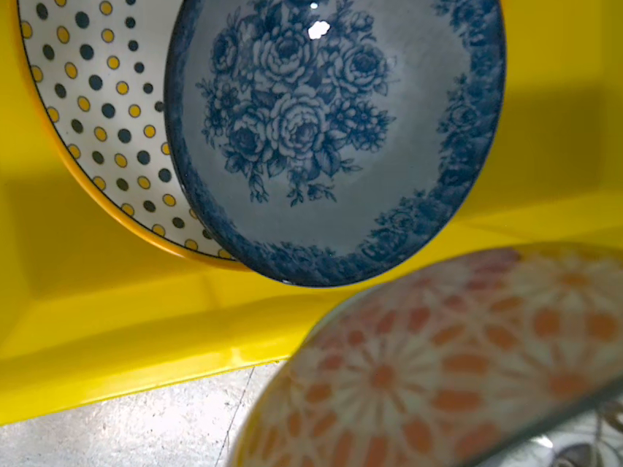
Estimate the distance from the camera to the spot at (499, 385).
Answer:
I'd estimate 63 millimeters.
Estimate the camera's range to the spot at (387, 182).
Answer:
Maybe 200 millimeters.
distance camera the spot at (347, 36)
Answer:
The spot at (347, 36) sits about 195 millimeters away.
